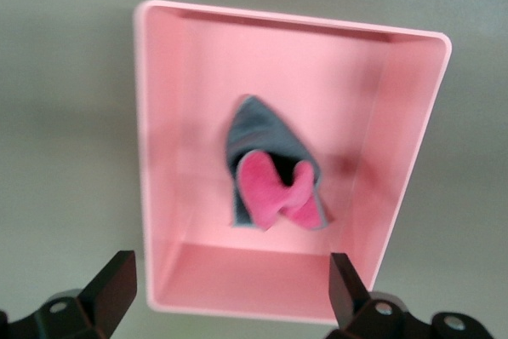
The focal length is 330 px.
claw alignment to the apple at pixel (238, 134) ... Not in frame
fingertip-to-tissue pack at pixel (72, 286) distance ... No tissue pack in view
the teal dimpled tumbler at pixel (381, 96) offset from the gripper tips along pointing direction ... Not in this picture
TCP to the cloth at pixel (273, 181) along tool axis ... 7 in
